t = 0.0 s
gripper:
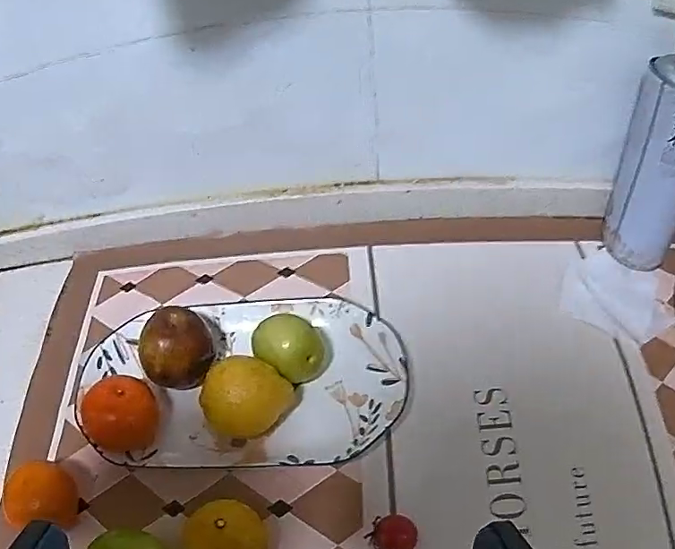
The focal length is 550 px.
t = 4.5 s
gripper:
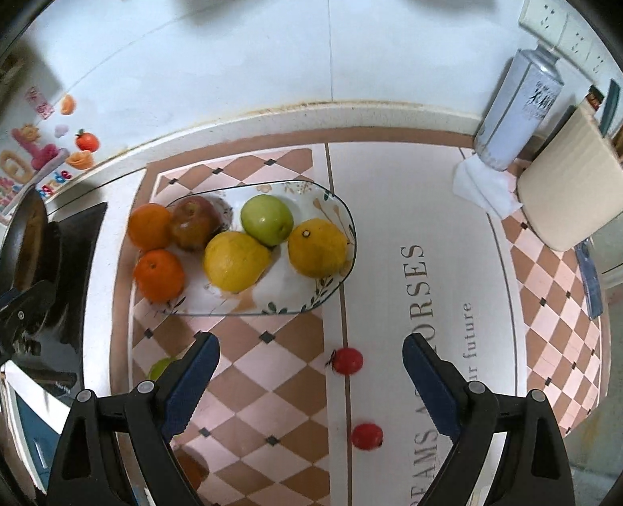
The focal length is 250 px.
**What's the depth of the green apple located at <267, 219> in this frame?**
9.8 inches

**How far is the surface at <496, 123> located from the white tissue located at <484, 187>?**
4.3 inches

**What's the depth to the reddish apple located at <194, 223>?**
9.7 inches

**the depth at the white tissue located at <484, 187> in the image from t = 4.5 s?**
11.5 inches

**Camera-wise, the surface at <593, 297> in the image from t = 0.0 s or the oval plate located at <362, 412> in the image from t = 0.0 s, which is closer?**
the oval plate located at <362, 412> in the image from t = 0.0 s

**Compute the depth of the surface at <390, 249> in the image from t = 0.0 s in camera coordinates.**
22.3 inches

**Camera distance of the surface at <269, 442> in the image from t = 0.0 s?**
16.2 inches

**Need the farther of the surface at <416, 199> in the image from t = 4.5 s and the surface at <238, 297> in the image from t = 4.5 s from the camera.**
the surface at <416, 199> in the image from t = 4.5 s

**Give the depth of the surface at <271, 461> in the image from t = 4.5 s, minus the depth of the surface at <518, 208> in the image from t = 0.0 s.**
-15.1 inches

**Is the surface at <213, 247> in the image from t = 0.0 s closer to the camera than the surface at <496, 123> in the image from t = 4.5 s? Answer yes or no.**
no

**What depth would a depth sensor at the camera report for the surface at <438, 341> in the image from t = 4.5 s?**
9.3 inches

